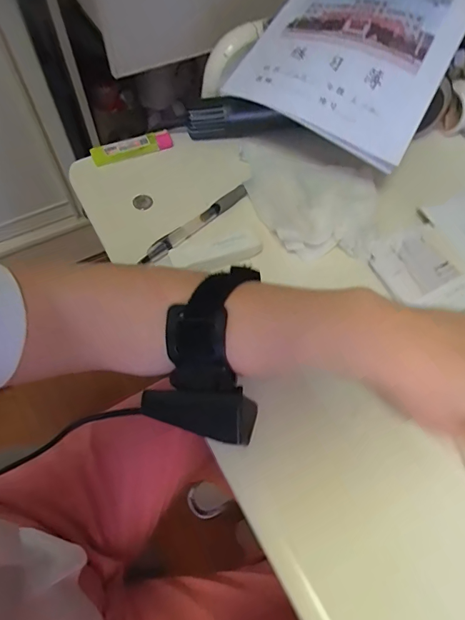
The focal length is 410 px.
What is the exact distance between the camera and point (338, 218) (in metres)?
0.361

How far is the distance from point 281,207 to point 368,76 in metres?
0.127

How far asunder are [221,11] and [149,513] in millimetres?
792

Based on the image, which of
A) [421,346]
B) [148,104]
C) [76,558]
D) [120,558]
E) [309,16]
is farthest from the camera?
[148,104]

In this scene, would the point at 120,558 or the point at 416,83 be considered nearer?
the point at 416,83

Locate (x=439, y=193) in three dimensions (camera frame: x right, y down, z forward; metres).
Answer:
(0.201, -0.113, 0.394)

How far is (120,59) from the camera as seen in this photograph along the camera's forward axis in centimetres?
65.4

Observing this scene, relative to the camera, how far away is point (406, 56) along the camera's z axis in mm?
344

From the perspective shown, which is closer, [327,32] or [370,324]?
[370,324]

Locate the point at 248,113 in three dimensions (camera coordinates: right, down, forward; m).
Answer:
(0.016, -0.192, 0.404)

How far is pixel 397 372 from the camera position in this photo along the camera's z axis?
0.215 meters

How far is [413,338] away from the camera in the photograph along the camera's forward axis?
211mm

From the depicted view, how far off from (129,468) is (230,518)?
18.71 inches

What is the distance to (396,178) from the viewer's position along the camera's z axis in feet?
1.319

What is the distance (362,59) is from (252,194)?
0.468 ft

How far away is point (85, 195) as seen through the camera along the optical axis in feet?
1.538

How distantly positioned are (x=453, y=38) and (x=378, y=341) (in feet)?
0.991

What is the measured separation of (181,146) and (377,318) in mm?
324

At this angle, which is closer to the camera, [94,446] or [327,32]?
[327,32]

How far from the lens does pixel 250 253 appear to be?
1.163ft

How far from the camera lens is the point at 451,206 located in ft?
1.249

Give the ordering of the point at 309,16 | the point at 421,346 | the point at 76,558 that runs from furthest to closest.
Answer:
the point at 76,558, the point at 309,16, the point at 421,346

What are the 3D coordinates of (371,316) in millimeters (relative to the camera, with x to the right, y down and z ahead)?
(74, 3, 216)
